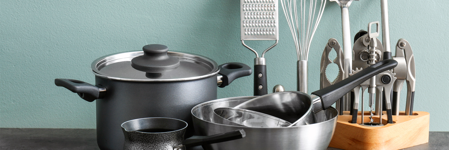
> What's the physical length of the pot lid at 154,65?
0.224 metres.
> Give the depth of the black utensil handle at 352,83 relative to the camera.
0.693 metres.
